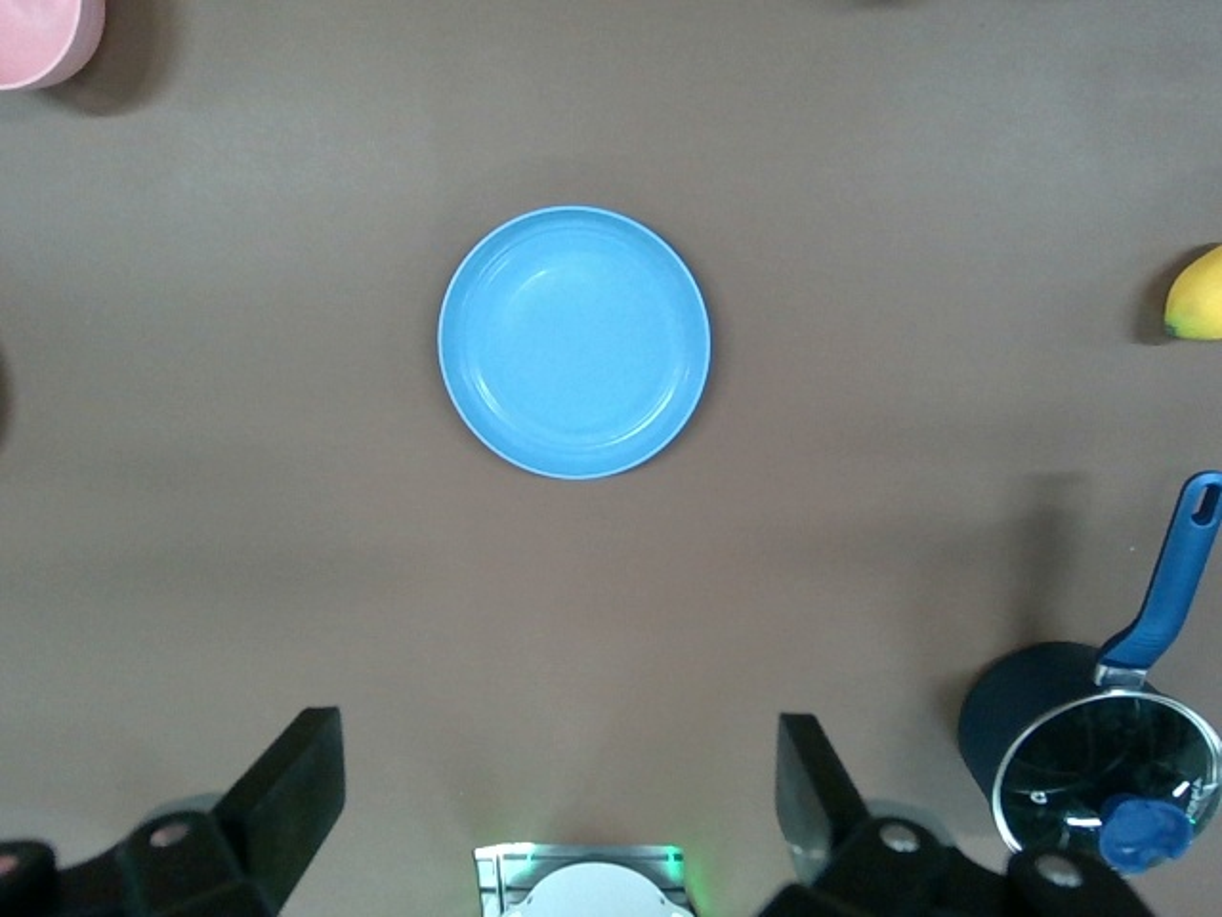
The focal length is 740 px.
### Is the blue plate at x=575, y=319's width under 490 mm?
Yes

